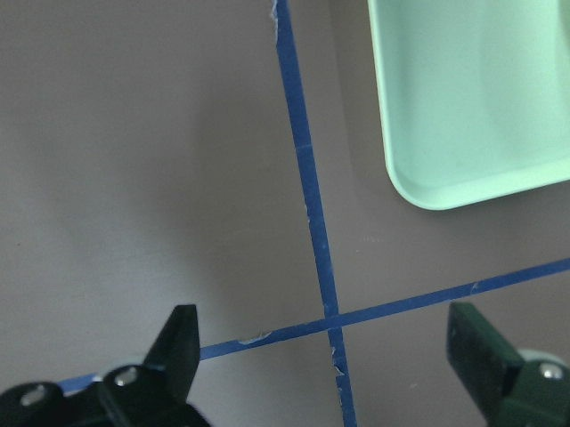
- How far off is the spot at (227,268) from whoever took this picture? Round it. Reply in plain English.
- Relative to the camera, the spot at (227,268) sits at a depth of 10 inches.
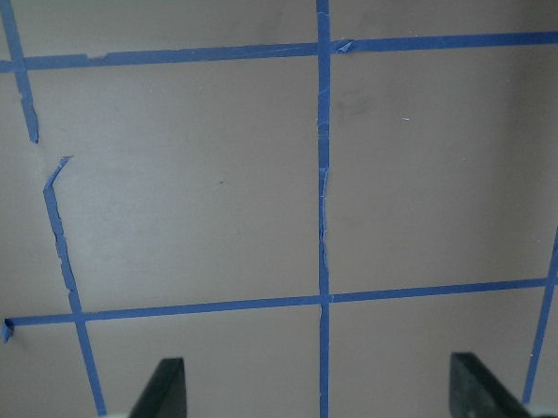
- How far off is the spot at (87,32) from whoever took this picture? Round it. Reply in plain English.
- Relative to the camera, the spot at (87,32) sits at a depth of 13 inches.
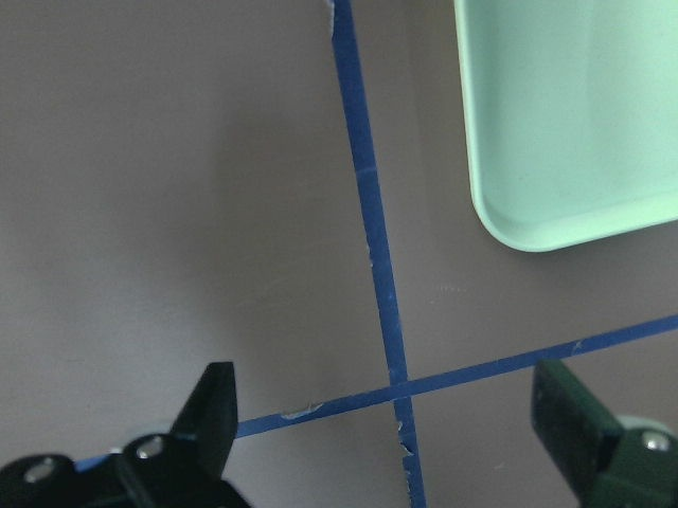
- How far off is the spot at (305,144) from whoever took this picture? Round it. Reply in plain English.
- Relative to the camera, the spot at (305,144) sits at a depth of 8 inches.
